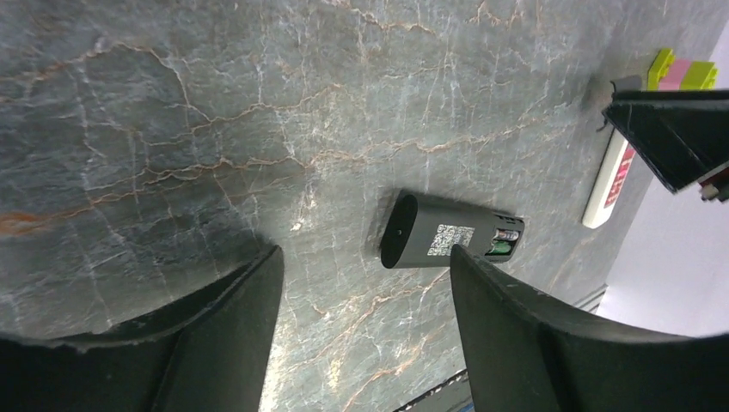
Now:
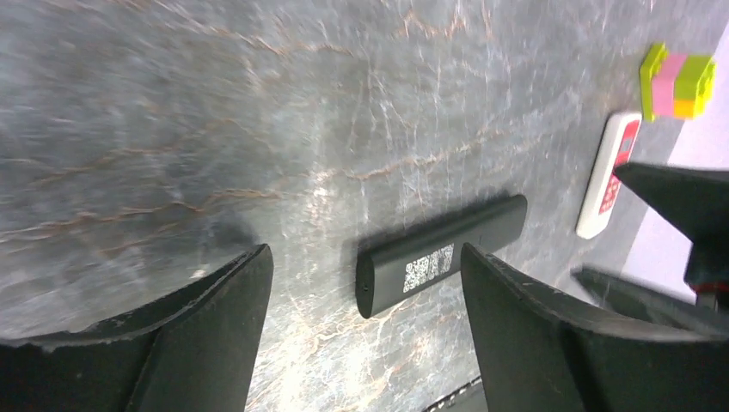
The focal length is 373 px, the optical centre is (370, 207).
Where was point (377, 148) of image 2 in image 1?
[443, 124]
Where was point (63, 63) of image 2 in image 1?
[229, 22]
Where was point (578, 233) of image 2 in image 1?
[584, 224]
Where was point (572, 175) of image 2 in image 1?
[585, 167]
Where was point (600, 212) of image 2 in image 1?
[606, 204]
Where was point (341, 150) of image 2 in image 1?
[416, 123]
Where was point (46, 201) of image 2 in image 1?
[198, 145]
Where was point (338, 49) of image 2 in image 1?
[426, 29]
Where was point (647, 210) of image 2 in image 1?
[639, 208]
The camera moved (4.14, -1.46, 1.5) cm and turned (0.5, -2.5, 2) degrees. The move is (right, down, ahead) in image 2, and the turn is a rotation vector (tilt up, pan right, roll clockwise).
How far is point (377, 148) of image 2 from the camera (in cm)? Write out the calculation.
Match in image 1: (443, 124)
Lens distortion: small
Without the rotation = (443, 124) rotated by (-0.5, 2.5, -2) degrees = (457, 124)
Disparity in x = 457 - 377 = 80 px
Pixels from centre = 457 - 370 = 87 px
Depth = (focal length * move right - pixels from centre * move ahead) / disparity = (373 * 4.14 - 87 * 1.5) / 80 = (1544.22 - 130.5) / 80 = 1413.72 / 80 = 17.7 cm
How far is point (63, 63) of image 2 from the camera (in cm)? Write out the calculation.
Match in image 1: (229, 22)
Lens distortion: small
Without the rotation = (229, 22) rotated by (-0.5, 2.5, -2) degrees = (242, 34)
Disparity in x = 242 - 63 = 179 px
Pixels from centre = 242 - 370 = -128 px
Depth = (focal length * move right - pixels from centre * move ahead) / disparity = (373 * 4.14 - (-128) * 1.5) / 179 = (1544.22 - (-192)) / 179 = 1736.22 / 179 = 9.7 cm
